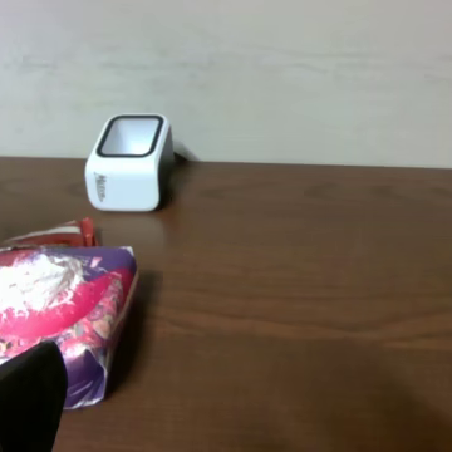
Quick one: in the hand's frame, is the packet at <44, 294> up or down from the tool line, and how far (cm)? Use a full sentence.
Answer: The gripper's vertical error to the packet at <44, 294>, expressed in its own frame, is 8.5 centimeters down.
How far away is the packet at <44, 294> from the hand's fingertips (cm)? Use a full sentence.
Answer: Measured from the fingertips, the packet at <44, 294> is 22.9 centimeters away.
